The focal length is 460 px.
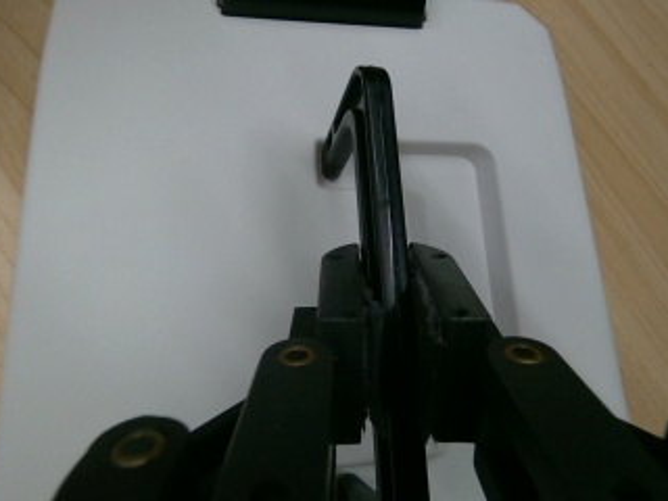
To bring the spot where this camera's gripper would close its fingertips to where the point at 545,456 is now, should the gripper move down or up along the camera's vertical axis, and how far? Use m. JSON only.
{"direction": "down", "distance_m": 0.017}

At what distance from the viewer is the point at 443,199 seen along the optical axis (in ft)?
0.496

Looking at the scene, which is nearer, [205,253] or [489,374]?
[489,374]

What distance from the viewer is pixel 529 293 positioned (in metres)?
0.143

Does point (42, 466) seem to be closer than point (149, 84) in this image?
Yes

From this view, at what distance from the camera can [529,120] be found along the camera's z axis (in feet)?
0.518

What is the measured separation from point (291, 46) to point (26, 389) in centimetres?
12.7

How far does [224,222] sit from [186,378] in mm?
45

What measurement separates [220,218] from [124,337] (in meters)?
0.042

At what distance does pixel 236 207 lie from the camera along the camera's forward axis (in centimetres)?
13.6

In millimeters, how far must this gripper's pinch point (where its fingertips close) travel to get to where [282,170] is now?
51

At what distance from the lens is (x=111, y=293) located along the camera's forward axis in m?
0.125

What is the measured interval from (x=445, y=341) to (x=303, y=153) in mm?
89

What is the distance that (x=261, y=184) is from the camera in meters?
0.139

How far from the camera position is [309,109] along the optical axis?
14.7cm

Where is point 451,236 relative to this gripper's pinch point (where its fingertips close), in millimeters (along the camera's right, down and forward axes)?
(27, -11, 37)

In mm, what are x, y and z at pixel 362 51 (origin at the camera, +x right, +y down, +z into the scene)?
(10, -68, 155)

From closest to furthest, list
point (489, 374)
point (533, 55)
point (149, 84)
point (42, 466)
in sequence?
point (489, 374) → point (42, 466) → point (149, 84) → point (533, 55)

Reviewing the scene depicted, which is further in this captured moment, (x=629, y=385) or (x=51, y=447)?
(x=629, y=385)

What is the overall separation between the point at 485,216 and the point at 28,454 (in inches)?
5.77

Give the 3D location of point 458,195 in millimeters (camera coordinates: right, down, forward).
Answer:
(42, -19, 152)

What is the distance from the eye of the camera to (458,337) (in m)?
0.072

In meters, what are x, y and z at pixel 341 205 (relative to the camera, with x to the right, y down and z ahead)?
(0.002, -0.013, 0.133)

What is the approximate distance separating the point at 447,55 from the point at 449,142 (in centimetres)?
3.4

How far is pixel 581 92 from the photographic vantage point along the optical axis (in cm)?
19.9

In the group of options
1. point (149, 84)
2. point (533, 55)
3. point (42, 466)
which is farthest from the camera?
point (533, 55)

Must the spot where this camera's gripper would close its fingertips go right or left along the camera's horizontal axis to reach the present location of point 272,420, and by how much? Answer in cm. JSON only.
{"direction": "left", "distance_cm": 2.0}
